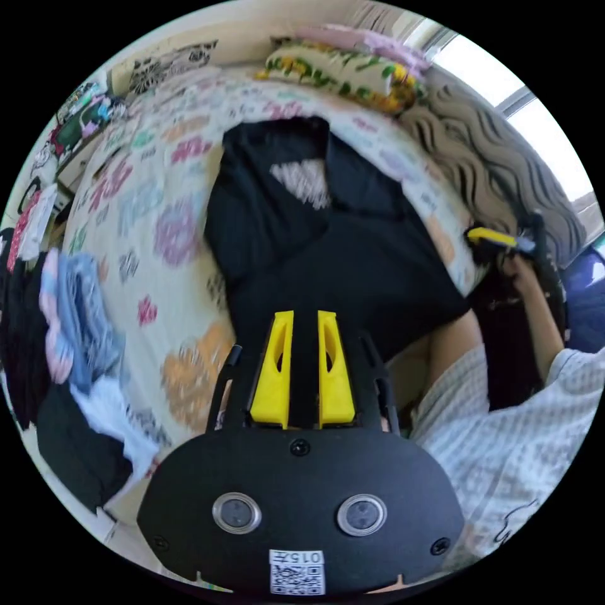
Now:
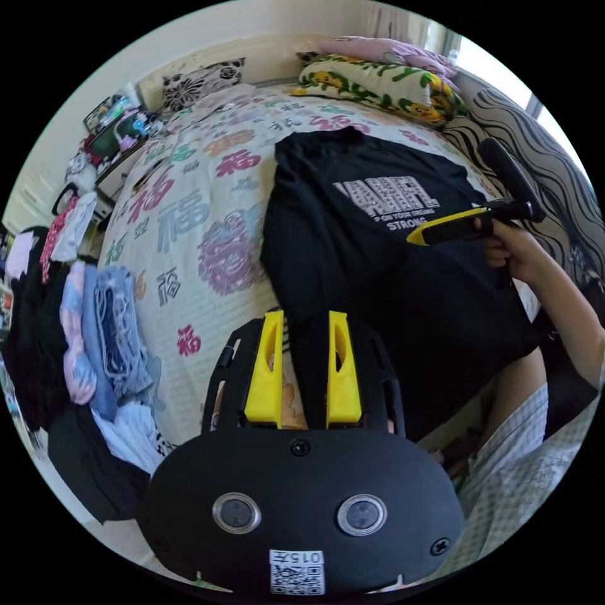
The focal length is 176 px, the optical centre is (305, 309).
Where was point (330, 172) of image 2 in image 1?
[269, 158]
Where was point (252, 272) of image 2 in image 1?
[197, 247]
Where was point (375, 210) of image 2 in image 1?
[303, 193]
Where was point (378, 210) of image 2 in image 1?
[306, 193]
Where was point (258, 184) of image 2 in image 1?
[206, 170]
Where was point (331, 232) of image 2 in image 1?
[263, 211]
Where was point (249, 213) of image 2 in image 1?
[197, 197]
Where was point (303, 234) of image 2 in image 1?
[239, 213]
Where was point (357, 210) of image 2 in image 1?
[287, 193]
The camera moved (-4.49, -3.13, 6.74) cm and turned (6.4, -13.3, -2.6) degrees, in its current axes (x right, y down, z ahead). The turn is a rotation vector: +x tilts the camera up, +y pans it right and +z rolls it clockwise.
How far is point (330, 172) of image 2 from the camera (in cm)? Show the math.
Same point in image 1: (269, 158)
Lens distortion: too large to triangulate
Depth by eye ≈ 34.5 cm
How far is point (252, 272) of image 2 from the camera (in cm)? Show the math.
Same point in image 1: (197, 247)
Lens distortion: too large to triangulate
Depth by eye ≈ 29.7 cm
